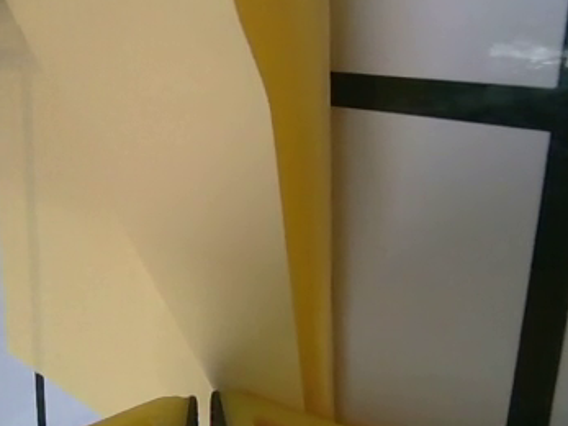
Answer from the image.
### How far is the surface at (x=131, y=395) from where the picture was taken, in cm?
The depth is 11.6 centimeters.

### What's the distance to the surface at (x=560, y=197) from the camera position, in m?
About 0.064 meters from the camera.

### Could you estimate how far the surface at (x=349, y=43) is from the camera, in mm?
The surface at (x=349, y=43) sits about 75 millimeters away.

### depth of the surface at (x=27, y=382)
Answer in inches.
Its depth is about 5.7 inches.

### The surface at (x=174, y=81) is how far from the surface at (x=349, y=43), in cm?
2.7 centimeters

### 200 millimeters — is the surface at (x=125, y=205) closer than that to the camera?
yes

